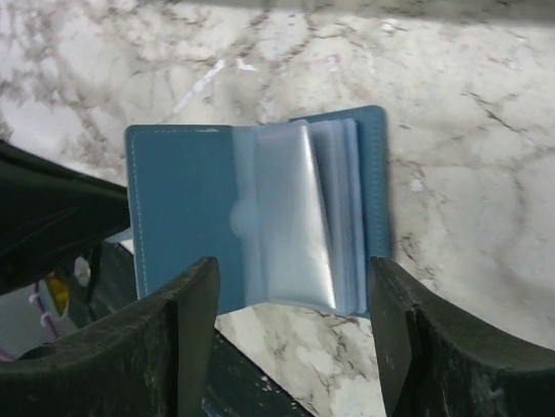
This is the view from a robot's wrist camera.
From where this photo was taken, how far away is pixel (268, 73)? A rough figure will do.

About 25 cm

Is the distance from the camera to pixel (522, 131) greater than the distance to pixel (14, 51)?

No

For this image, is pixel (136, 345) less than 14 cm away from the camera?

Yes

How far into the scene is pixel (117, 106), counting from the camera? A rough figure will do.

About 37 cm

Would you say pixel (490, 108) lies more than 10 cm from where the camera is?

Yes

